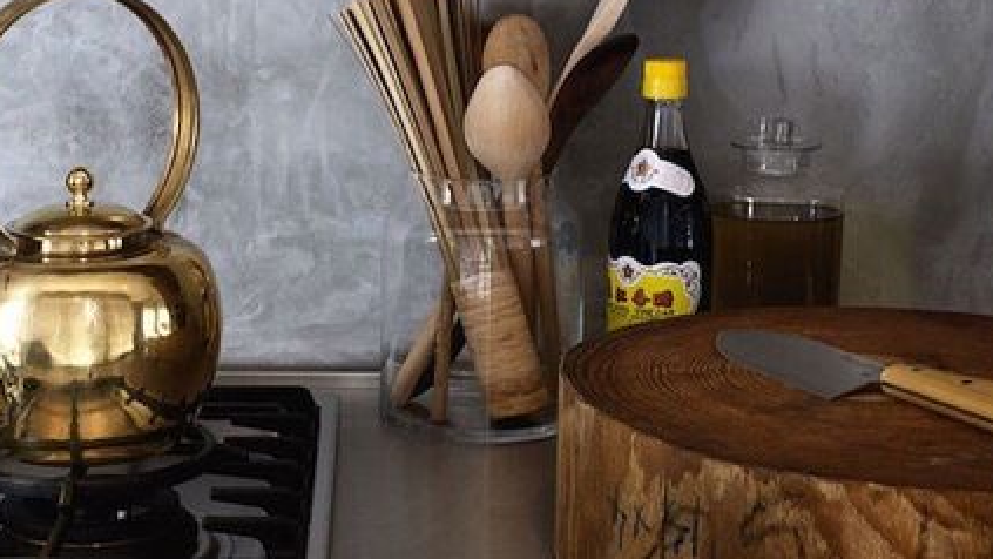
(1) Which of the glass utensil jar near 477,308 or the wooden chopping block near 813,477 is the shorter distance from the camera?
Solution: wooden chopping block
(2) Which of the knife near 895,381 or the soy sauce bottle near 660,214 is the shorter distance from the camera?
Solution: knife
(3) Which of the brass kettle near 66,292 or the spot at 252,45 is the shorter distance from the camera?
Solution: brass kettle near 66,292
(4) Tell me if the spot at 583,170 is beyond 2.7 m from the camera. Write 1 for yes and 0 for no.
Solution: 0
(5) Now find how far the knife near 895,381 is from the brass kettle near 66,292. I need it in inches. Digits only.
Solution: 19.6
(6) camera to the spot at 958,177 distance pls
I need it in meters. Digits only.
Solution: 2.064
